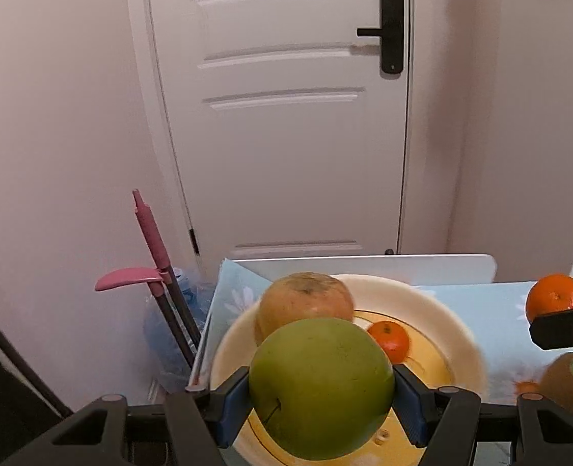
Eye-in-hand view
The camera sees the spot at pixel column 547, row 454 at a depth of 5 centimetres.
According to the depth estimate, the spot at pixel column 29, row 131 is 62 centimetres from the camera.
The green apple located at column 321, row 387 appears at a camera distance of 11 centimetres.
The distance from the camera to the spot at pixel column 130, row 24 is 98 centimetres.
